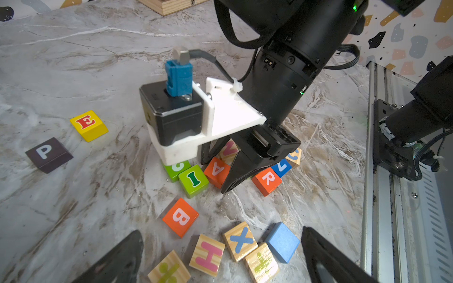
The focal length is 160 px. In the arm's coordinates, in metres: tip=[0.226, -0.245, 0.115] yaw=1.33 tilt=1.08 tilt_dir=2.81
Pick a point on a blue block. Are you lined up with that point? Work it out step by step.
Blue block: pixel (282, 241)
Spot straight below the gripper: (209, 248)
Offset right in the picture ~ 0.087 m
Offset up in the picture ~ 0.008 m
Picture right, in the arm's axes = (cos(yaw), sin(yaw)) = (cos(1.33), sin(1.33)) = (0.238, 0.971)
Picture up, in the arm's axes = (-sin(yaw), cos(yaw)) = (-0.971, 0.238)
Move = offset right * picture right + offset up * picture up = 0.087 * (0.238, 0.971) + 0.008 * (-0.971, 0.238) = (0.013, 0.086) m
New position = tip + move = (0.226, -0.245) + (0.013, 0.086) = (0.239, -0.159) m
Distance to move = sqrt(0.013**2 + 0.086**2) = 0.087 m
Lined up (within 0.02 m)? 0.087 >= 0.02, so no
